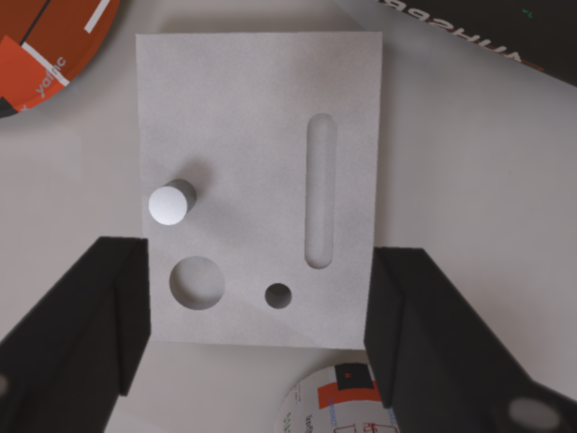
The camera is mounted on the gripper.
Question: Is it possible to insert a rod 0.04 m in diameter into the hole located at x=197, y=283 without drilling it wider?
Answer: no

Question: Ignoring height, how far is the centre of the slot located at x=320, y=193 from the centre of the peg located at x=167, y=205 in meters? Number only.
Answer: 0.05

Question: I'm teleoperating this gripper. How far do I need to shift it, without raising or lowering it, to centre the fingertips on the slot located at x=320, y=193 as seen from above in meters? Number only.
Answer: 0.02

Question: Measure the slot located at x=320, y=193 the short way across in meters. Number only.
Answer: 0.01

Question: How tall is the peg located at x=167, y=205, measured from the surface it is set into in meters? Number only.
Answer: 0.02

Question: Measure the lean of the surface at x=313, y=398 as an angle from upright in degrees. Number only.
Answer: 0

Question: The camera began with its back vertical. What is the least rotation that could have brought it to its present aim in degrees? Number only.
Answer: 78

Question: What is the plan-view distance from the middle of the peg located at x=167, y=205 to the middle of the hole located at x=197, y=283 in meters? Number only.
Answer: 0.04

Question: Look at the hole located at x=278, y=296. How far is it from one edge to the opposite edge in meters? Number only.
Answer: 0.01

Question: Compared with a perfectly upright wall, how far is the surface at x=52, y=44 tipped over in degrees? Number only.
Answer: 72

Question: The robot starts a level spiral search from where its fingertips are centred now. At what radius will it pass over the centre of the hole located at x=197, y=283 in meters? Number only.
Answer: 0.04

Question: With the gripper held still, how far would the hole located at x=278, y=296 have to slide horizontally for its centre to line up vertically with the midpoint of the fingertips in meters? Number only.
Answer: 0.04

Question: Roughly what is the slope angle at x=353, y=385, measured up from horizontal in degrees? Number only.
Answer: 90

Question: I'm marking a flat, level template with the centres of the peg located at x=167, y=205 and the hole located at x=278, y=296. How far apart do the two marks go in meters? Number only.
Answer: 0.06

